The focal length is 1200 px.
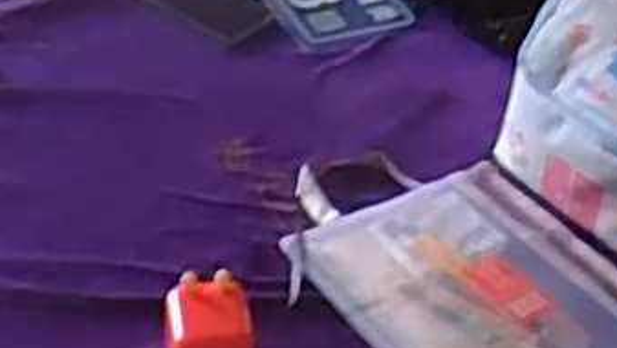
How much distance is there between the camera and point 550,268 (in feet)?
3.397

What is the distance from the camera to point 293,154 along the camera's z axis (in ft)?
3.851

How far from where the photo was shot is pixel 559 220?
1.084 metres

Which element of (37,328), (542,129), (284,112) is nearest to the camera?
(37,328)

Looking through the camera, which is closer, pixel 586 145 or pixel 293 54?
pixel 586 145

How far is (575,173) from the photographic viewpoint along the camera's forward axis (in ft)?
3.474

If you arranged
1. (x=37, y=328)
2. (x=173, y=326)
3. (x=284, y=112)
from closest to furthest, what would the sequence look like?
(x=173, y=326)
(x=37, y=328)
(x=284, y=112)

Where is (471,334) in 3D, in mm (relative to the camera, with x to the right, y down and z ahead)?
(129, 127, 960)

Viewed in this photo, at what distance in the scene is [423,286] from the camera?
100.8 cm

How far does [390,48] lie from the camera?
1.313m

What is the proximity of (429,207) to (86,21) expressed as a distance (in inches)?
19.04

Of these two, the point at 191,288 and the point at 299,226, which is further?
the point at 299,226

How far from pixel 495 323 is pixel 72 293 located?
0.349 metres

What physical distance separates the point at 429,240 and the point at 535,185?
139mm

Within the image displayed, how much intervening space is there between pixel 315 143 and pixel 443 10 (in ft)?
0.933

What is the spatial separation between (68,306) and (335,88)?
1.304 ft

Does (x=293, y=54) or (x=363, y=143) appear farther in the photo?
(x=293, y=54)

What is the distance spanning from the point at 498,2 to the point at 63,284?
2.089 ft

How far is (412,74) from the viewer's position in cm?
124.1

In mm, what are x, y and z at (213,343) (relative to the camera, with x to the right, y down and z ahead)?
(-68, 121, 856)

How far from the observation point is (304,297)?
1.002 meters

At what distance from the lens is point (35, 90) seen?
121.4cm

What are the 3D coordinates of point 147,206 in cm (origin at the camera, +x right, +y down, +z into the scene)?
(-14.7, 2.9, 109.6)
